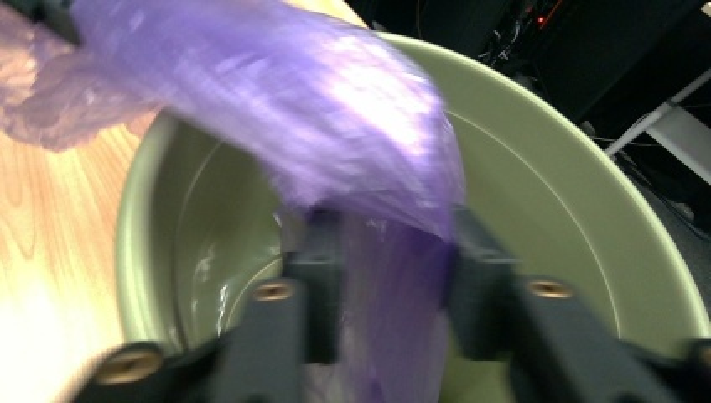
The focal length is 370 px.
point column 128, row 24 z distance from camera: 12 centimetres.
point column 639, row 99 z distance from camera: 158 centimetres.
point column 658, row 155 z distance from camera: 172 centimetres.
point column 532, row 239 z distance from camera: 21 centimetres.
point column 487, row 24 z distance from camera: 145 centimetres.
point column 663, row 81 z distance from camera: 149 centimetres.
